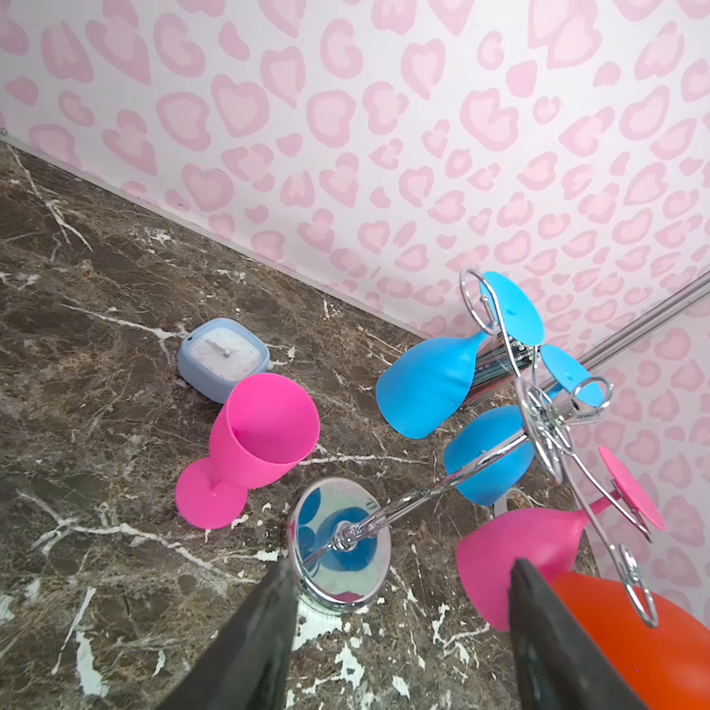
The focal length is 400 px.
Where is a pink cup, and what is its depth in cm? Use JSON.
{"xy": [266, 427], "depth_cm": 38.7}
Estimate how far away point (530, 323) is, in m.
0.355
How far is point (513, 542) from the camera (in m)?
0.361
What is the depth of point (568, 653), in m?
0.065
